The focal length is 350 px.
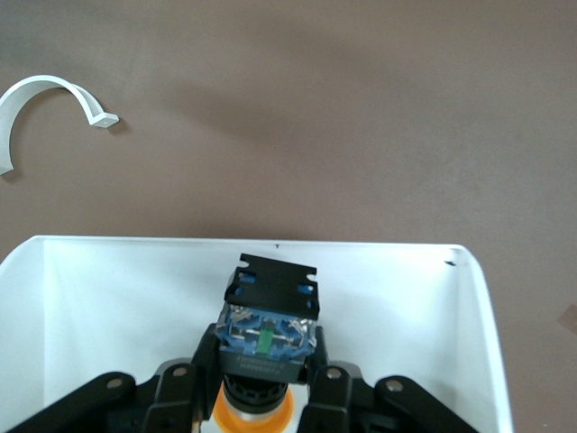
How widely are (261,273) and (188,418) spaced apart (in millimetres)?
64

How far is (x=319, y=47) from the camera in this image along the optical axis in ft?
1.311

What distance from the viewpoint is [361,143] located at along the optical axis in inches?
15.49

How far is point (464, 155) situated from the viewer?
1.227 feet

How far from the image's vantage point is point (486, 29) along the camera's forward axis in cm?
36.8

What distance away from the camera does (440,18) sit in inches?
14.79

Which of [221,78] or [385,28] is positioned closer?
[385,28]

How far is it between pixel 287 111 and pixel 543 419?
1.428 ft

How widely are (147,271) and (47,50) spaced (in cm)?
42.9

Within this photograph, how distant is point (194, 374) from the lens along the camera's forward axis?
116 millimetres

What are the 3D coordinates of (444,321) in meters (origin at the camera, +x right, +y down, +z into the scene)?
(0.083, 0.056, 0.188)

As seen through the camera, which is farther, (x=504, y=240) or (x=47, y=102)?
(x=47, y=102)

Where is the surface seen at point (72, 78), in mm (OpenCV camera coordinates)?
(-288, -184, 456)

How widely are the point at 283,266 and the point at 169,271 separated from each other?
9.0cm

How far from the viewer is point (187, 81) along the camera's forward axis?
1.406 ft

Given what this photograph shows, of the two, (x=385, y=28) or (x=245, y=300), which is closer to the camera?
(x=245, y=300)

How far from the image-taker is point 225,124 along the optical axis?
0.422 m

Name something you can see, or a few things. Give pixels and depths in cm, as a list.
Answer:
- button (268, 338): 13.1 cm
